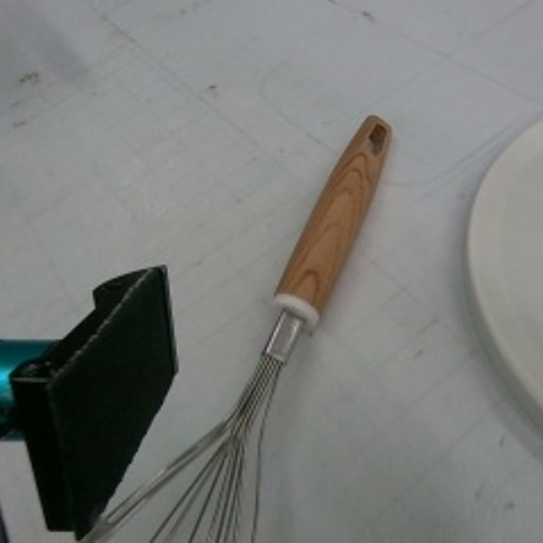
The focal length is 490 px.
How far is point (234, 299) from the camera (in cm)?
22.0
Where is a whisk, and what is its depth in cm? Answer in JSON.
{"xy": [207, 507], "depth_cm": 17.1}
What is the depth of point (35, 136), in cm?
32.2
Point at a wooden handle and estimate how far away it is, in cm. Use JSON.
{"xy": [306, 283], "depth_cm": 19.4}
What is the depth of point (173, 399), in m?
0.197
